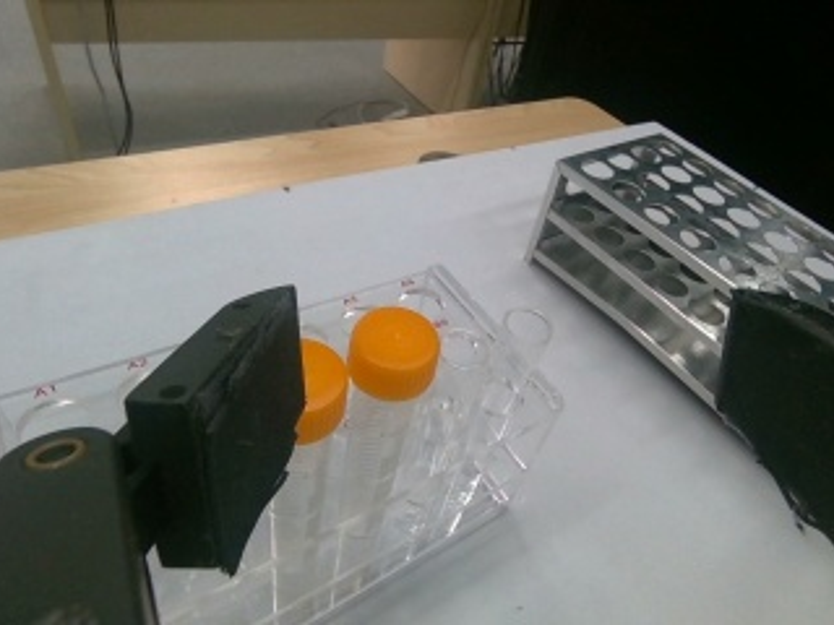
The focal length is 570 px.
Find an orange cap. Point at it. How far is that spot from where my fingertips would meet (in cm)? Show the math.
Where the fingertips would meet: pixel (503, 322), depth ≈ 11.2 cm
Orange cap: pixel (394, 339), depth ≈ 13.0 cm
Forward = object depth - fingertip depth = 13.0 - 11.2 = 1.8 cm
Right of the fingertips ≈ -2.3 cm
Down from the fingertips ≈ 0.4 cm
Total distance = √(forward² + right² + down²) = √(1.8² + (-2.3)² + 0.4²) = 2.9 cm
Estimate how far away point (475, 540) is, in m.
0.23
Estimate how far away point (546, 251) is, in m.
0.35
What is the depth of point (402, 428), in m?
0.15
